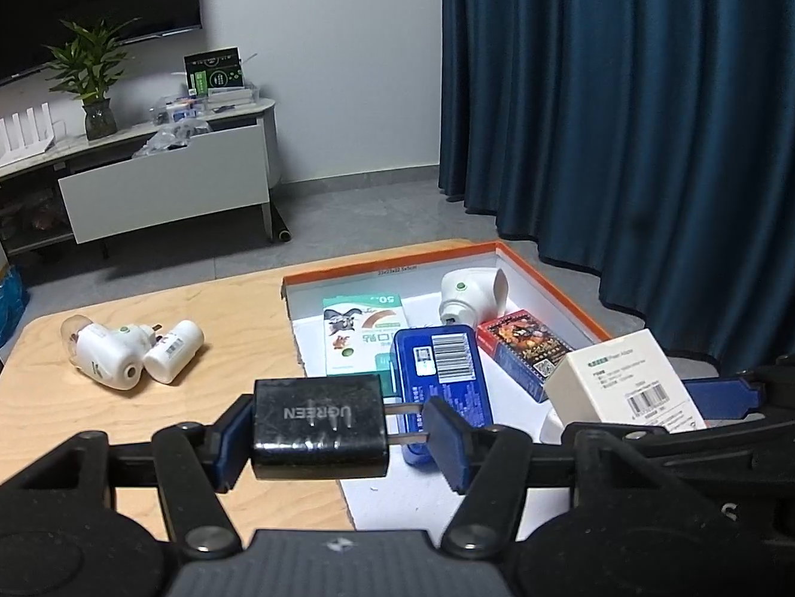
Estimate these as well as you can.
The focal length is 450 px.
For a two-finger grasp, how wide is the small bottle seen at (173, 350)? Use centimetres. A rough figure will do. 3 centimetres
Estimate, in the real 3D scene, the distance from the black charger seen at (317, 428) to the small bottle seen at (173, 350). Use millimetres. 259 millimetres
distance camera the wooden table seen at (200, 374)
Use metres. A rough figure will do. 0.37 metres
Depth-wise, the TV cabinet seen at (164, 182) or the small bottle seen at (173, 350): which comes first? The small bottle
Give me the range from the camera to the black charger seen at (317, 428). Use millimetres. 138 millimetres
